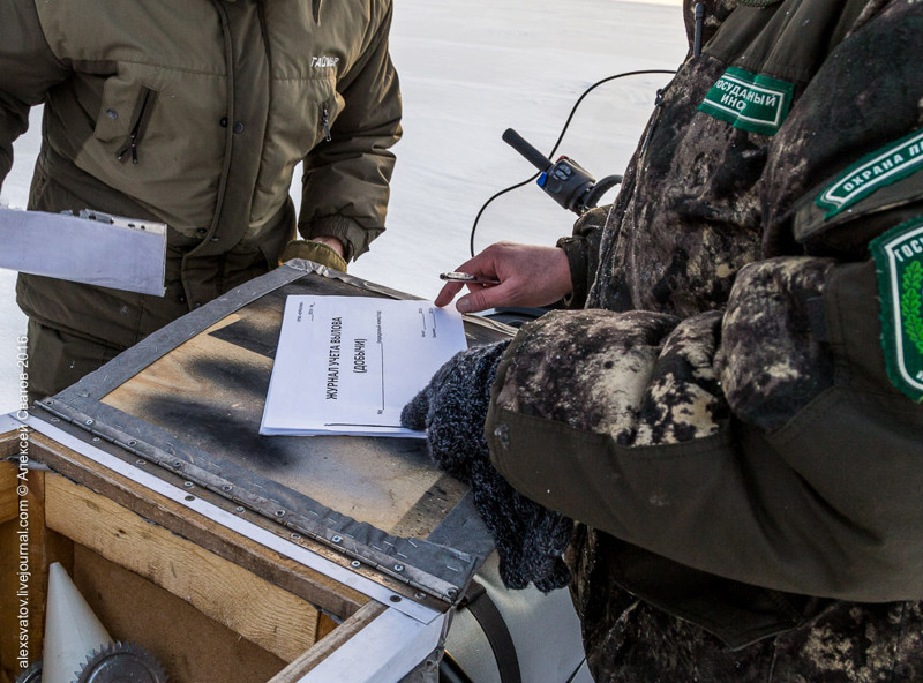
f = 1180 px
Am I right that the white paper document at pixel x=354, y=365 is wider than 0.4 meters?
no
Please determine how far apart the wooden plank at pixel x=209, y=531 and the metal frame at pixel x=272, y=495 are. Measure in m.
0.08 meters
I need the actual distance from the dark glove at pixel x=472, y=464 to the jacket cuff at pixel x=576, y=270, not the on-screen one. Measure in m.
0.40 meters
Tell me which of the jacket cuff at pixel x=576, y=270 and the wooden plank at pixel x=209, y=531 is more distant from the lens.
the jacket cuff
What's the real length of the dark glove at pixel x=472, y=464, longest dimension? Measure in m.
0.25 meters
